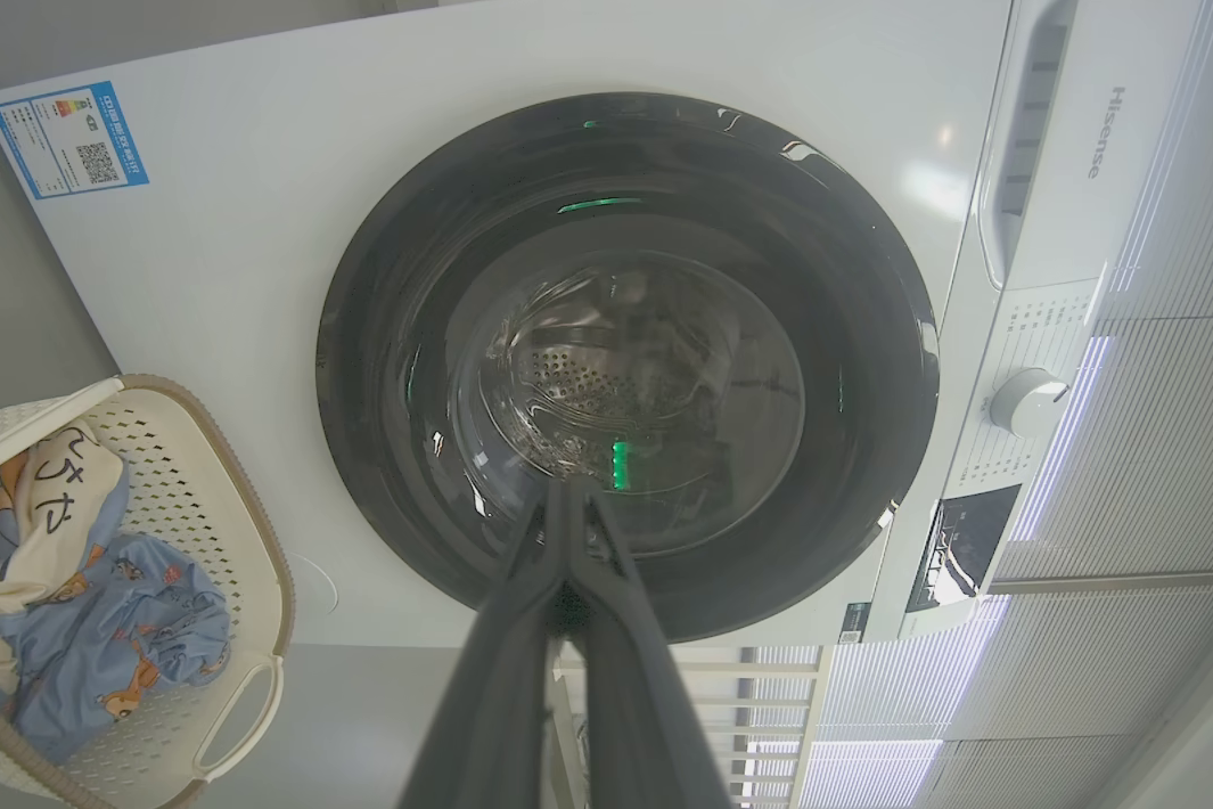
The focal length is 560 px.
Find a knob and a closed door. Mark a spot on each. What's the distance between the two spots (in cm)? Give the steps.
Knob: at (1025, 401), depth ≈ 43.0 cm
Closed door: at (386, 277), depth ≈ 38.9 cm
Offset across the image ≈ 49.1 cm
Depth offset = 43.0 - 38.9 = 4.1 cm
Straight-line distance = √(offset across the image² + depth offset²) = √(49.1² + 4.1²) = 49.3 cm
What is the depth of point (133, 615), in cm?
42.8
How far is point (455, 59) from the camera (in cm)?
34.0
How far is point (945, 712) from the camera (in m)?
2.20
